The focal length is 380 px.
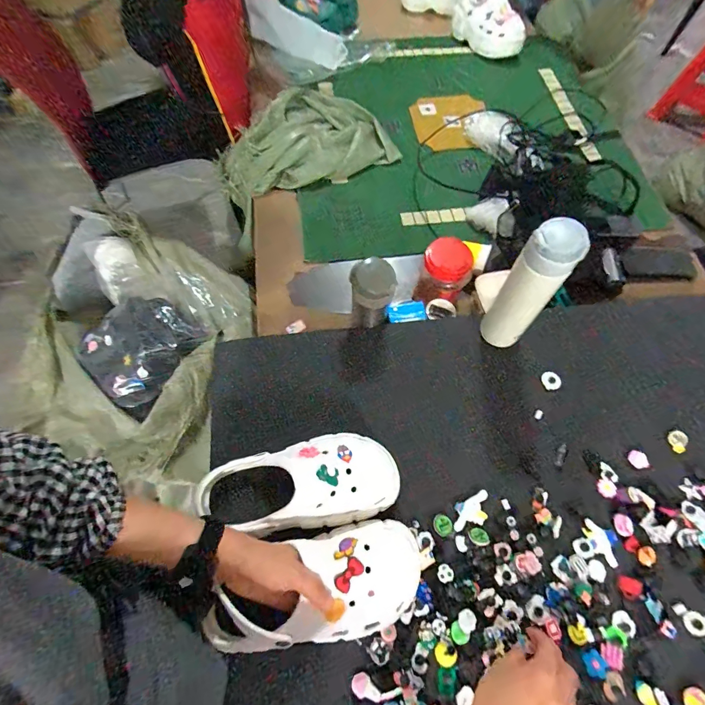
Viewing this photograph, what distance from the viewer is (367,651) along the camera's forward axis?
17.56 inches

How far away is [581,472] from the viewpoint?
0.54 meters

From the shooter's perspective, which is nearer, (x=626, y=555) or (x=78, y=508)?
(x=78, y=508)

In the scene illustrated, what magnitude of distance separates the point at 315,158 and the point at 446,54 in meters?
0.64

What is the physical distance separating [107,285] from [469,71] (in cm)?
122.5

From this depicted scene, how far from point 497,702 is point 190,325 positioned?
78.1 centimetres

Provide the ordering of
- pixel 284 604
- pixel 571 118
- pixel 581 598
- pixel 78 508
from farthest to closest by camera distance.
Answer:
pixel 571 118, pixel 581 598, pixel 284 604, pixel 78 508

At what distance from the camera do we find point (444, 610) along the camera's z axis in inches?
18.11

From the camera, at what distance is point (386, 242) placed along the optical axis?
3.273 ft

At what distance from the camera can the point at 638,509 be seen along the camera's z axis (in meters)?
0.51

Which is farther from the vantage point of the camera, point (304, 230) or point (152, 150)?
point (152, 150)

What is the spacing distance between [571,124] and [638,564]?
102.4cm

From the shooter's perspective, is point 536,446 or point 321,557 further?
point 536,446

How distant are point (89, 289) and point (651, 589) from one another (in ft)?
3.98

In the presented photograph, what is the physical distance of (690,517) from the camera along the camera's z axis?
1.663 ft

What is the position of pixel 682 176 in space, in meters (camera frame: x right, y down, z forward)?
(1.421, -0.756, 1.619)

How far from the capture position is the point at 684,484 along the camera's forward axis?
53.3cm

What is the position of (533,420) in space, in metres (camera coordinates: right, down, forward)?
(0.276, 0.104, 0.575)

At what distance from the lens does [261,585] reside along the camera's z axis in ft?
1.26

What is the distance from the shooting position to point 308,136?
899mm

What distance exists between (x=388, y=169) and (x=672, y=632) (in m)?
0.98

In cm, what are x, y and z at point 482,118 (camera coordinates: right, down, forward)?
(33.3, -59.8, 96.2)

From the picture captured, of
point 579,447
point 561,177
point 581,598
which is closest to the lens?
point 581,598
